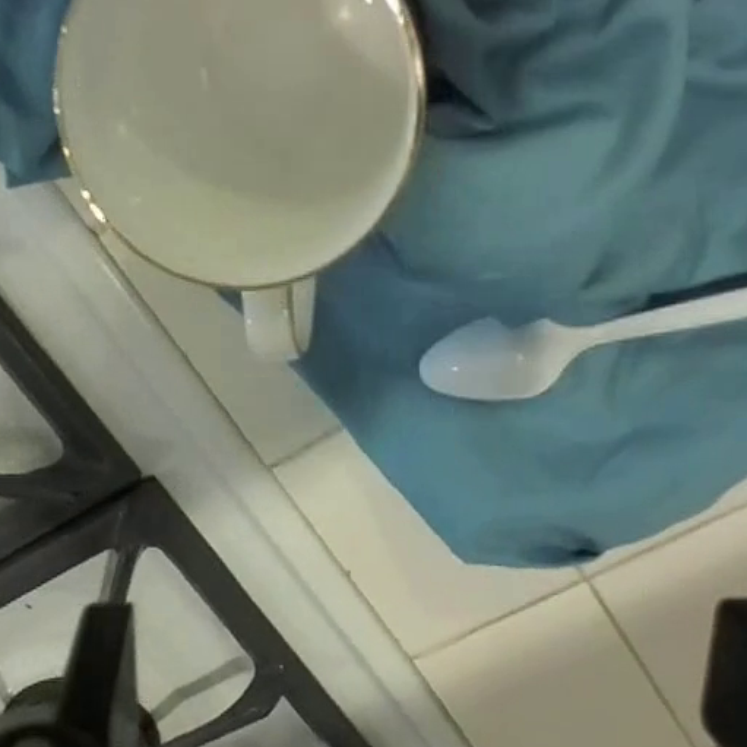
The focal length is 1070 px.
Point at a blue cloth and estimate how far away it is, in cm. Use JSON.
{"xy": [689, 193], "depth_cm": 34.7}
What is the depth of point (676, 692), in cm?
47.1
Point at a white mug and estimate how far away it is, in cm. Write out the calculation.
Position in the image: (243, 120)
Edge pixels: (69, 166), (411, 166)
Span in pixels = 411 - 69 = 342 px
Physical span ≈ 8.7 cm
Depth = focal length * physical span / span in pixels = 1070 * 8.7 / 342 = 27.2 cm
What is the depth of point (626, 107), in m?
0.297
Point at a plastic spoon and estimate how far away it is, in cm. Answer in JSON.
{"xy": [601, 332], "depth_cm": 36.2}
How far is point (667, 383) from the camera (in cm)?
36.2
